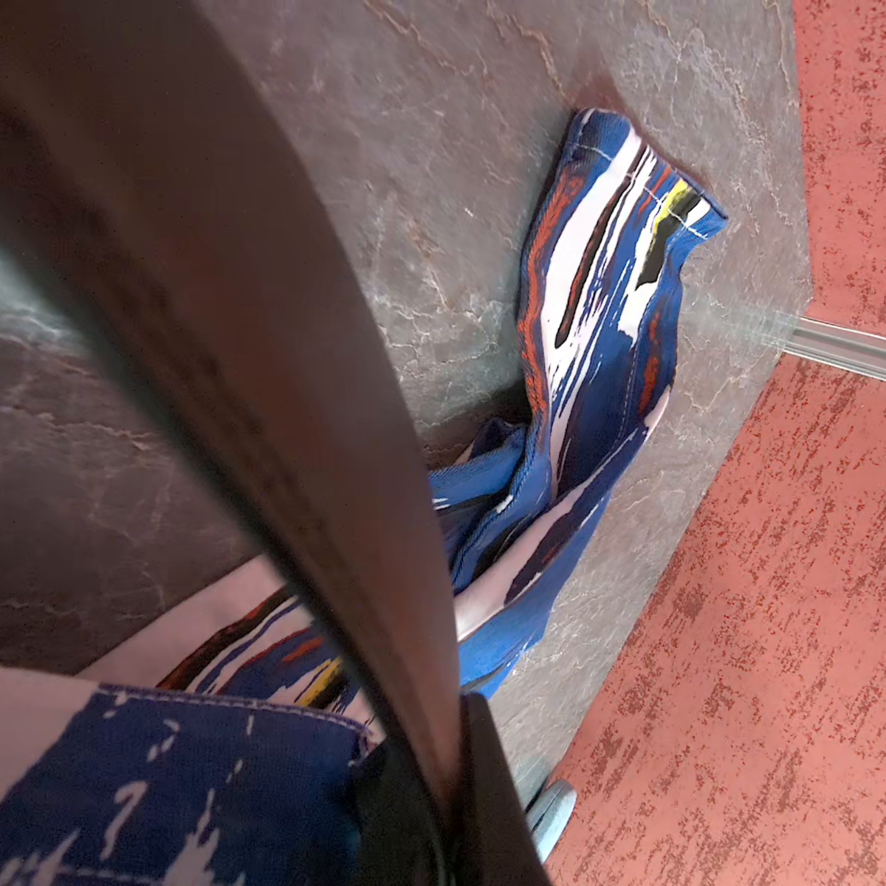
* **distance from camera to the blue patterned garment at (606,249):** 24.8 cm.
